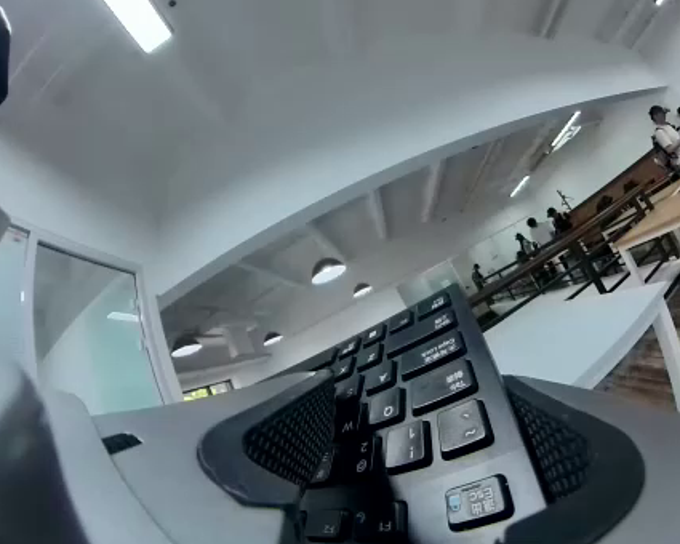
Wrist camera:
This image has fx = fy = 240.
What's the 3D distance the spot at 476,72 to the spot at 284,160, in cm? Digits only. 225.4
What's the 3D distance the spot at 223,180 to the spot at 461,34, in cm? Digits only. 333.4
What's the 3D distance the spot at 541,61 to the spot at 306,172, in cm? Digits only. 329.2
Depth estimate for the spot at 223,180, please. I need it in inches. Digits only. 81.6
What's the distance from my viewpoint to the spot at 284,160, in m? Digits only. 1.987
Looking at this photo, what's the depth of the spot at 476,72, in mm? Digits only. 1858
